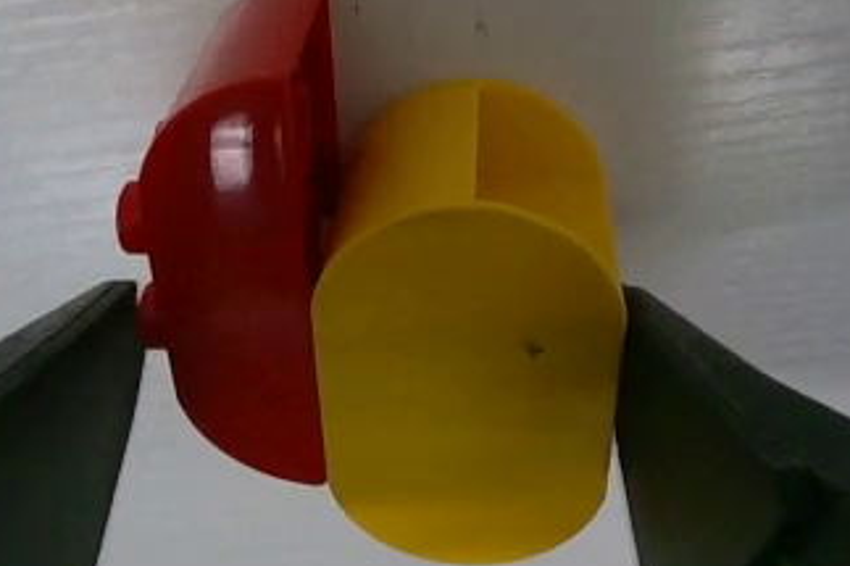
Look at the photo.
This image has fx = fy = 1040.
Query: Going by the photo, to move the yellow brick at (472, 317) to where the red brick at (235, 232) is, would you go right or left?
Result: Left.
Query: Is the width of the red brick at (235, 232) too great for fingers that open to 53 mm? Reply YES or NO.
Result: NO.
